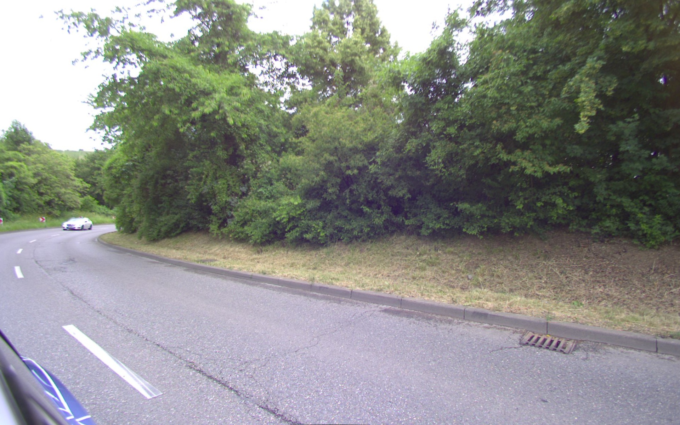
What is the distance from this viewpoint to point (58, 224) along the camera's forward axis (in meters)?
44.6

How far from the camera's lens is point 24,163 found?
42377 millimetres

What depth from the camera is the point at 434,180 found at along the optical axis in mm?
8099

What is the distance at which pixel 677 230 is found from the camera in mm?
5509

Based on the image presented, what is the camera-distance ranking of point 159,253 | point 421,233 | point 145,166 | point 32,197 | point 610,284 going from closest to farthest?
point 610,284
point 421,233
point 159,253
point 145,166
point 32,197

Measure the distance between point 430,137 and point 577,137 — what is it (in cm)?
249

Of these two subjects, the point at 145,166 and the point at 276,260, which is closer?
the point at 276,260

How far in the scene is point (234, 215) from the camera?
12579mm

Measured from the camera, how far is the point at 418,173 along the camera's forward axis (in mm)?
7880

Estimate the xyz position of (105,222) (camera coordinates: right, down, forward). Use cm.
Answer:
(-3741, 178, 5775)

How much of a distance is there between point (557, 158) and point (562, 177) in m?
1.18

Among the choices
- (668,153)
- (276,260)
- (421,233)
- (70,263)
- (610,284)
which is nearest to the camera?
(610,284)

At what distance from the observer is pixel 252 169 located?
1290cm

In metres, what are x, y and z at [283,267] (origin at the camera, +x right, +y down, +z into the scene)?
(-1.30, 1.40, 9.00)

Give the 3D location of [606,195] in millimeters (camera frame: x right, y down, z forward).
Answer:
(4981, -281, 6478)

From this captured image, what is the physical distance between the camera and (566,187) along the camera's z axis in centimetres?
611

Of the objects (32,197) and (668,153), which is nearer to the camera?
(668,153)

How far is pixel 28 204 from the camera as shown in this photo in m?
43.0

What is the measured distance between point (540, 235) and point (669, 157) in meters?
2.24

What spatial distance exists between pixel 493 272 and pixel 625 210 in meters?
2.34

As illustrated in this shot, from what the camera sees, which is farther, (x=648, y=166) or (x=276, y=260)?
(x=276, y=260)

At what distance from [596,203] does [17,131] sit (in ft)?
213

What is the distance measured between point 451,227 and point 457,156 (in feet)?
4.86
